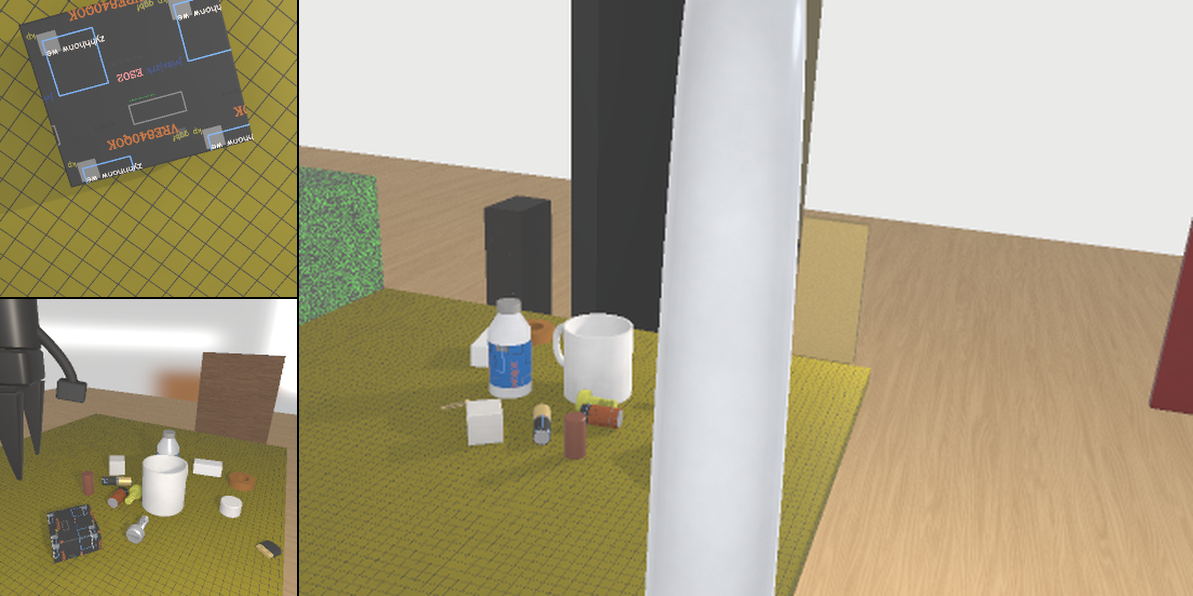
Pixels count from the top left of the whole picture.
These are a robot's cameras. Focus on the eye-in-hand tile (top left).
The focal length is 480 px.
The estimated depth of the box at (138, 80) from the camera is 8.4 inches.
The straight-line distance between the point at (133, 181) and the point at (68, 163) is 2.0 inches.
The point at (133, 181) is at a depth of 10.3 inches.
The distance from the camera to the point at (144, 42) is 8.2 inches.
